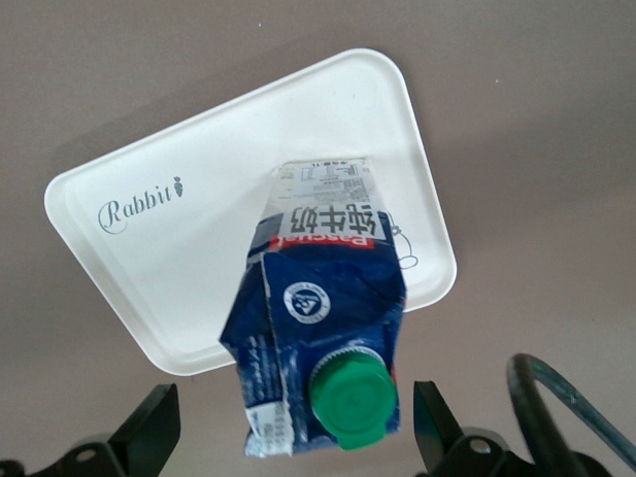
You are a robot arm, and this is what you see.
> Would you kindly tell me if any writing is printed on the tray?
Yes, the tray has the word "Rabbit" printed on it.
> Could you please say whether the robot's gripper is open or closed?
The gripper is open.
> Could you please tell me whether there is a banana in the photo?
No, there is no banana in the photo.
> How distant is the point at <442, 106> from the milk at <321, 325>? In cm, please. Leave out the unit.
22.7
